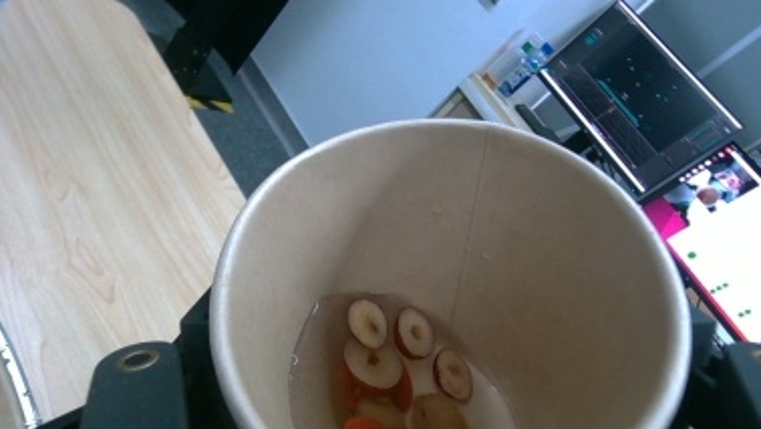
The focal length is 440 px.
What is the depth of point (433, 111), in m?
1.460
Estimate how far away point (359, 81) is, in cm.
158.1
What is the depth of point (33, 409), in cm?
16.2
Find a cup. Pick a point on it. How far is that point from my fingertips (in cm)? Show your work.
Where the fingertips would meet: at (422, 267), depth ~ 11.2 cm
Cup: at (524, 232), depth ~ 10.5 cm
Ahead = object depth - fingertip depth = 10.5 - 11.2 = -0.7 cm
Right of the fingertips ~ 2.4 cm
Down from the fingertips ~ -0.9 cm
Total distance = sqrt(ahead**2 + right**2 + down**2) = sqrt((-0.7)**2 + 2.4**2 + (-0.9)**2) = 2.7 cm
